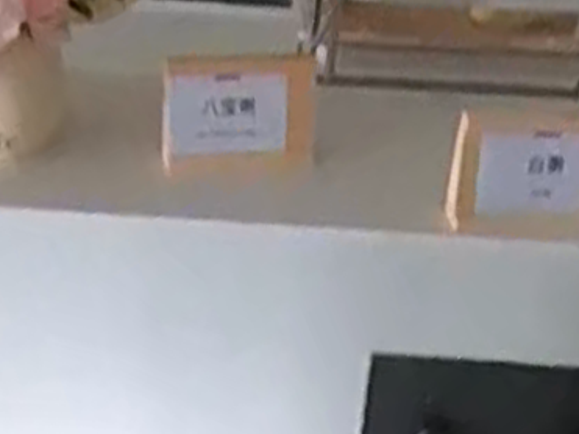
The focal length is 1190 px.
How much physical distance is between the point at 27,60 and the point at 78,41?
1.70 inches

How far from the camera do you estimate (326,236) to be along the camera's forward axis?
0.70 metres

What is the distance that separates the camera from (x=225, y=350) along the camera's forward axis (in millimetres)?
768

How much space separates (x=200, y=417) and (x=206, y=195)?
0.15 m

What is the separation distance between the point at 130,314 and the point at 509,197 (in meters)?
0.24

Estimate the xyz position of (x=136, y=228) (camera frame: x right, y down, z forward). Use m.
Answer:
(-0.089, 0.007, 0.693)

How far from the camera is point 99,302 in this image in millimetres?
735

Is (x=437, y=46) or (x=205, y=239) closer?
(x=205, y=239)

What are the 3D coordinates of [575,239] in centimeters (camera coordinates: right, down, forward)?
(16.7, 1.4, 70.7)

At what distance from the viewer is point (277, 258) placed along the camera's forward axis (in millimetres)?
719

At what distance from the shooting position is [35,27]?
0.67m

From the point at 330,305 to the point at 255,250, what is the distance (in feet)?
0.21

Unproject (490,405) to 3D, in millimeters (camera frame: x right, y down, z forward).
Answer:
(124, 116, 736)

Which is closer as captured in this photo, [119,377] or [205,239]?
[205,239]

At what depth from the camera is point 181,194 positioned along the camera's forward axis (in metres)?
0.75

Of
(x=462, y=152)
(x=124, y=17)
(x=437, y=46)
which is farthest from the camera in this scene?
(x=437, y=46)

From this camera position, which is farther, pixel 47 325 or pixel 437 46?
pixel 437 46

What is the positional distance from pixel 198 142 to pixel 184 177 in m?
0.02

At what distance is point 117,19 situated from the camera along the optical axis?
73.7 cm

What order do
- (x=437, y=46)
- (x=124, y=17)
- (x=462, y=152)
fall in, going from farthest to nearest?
(x=437, y=46), (x=124, y=17), (x=462, y=152)

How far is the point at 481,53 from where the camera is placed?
1.17 m

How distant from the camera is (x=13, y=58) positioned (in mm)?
673

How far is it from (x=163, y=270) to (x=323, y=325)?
0.11 meters
